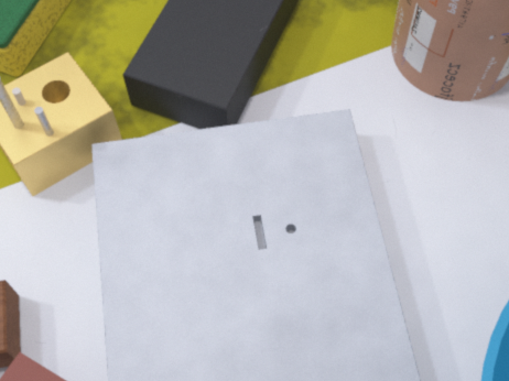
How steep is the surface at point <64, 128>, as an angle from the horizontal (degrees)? 1
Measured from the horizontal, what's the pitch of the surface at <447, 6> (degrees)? 89
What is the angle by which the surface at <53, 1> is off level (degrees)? 90
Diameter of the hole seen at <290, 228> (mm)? 6
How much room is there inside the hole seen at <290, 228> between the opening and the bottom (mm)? 8
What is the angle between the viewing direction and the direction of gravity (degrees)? 28
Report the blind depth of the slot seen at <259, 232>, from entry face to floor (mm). 8
